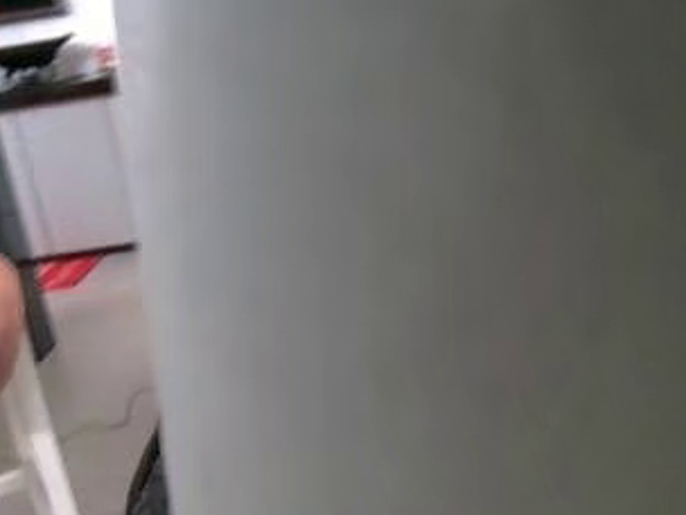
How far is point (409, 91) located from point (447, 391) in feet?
0.057

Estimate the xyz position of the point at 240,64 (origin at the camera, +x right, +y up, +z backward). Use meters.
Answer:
(-0.006, 0.011, -0.053)

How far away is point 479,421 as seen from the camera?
0.053 meters

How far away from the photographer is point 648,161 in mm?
49

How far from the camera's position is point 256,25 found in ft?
0.170

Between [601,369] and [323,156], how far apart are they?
0.065ft

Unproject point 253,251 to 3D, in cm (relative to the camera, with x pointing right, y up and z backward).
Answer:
(-0.5, 0.0, -5.5)

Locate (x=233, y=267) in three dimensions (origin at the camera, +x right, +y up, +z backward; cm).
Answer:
(-0.7, -0.1, -5.6)

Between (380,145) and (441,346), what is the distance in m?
0.012

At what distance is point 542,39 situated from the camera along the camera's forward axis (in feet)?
0.157

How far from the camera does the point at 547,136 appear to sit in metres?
0.049

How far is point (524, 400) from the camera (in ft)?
0.172

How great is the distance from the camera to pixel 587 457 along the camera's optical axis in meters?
0.053

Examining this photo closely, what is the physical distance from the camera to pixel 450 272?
52 millimetres

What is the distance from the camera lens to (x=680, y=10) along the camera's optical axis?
0.154 feet
